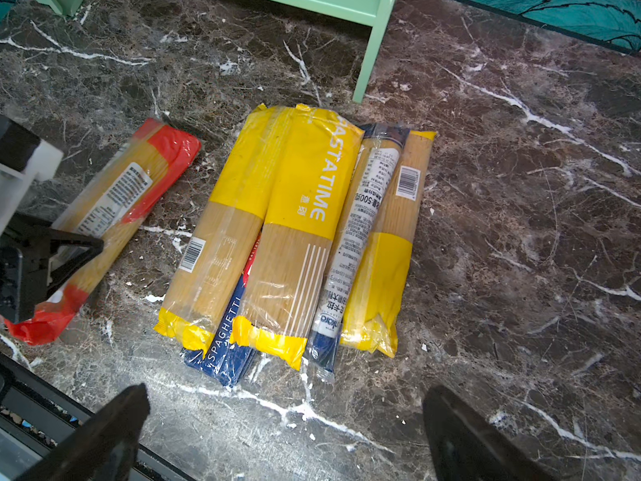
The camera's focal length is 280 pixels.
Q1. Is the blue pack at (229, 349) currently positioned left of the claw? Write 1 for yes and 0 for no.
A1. 1

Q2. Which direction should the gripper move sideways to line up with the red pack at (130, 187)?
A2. left

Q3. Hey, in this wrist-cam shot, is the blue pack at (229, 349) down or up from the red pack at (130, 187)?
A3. down

